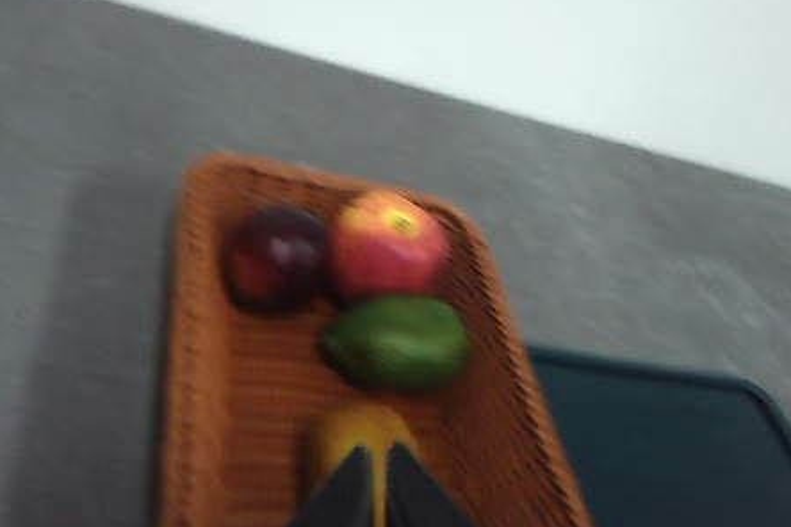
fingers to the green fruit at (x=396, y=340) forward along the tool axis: 11.4 inches
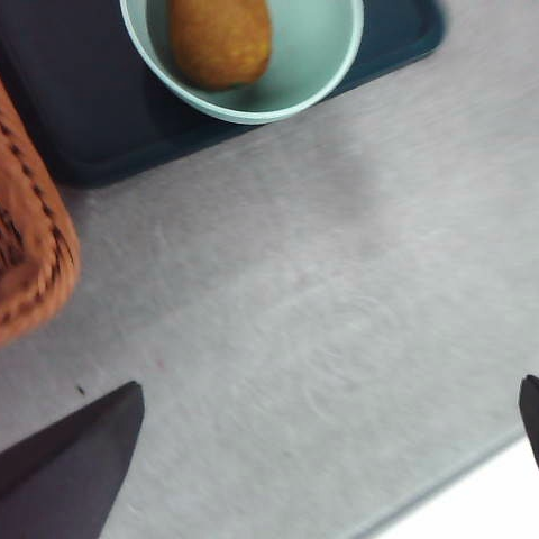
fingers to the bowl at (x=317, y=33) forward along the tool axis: 8.8 inches
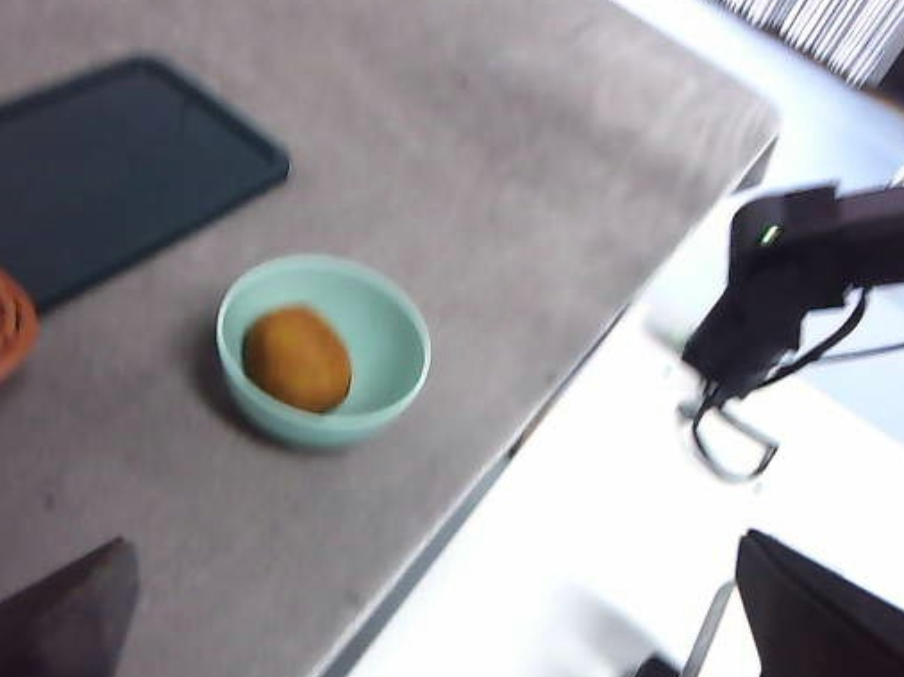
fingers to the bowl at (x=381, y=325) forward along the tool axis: 14.6 inches
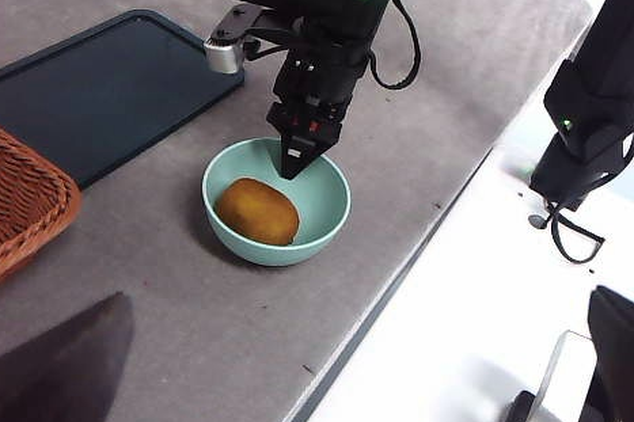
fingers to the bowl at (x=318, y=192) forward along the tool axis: 15.5 inches
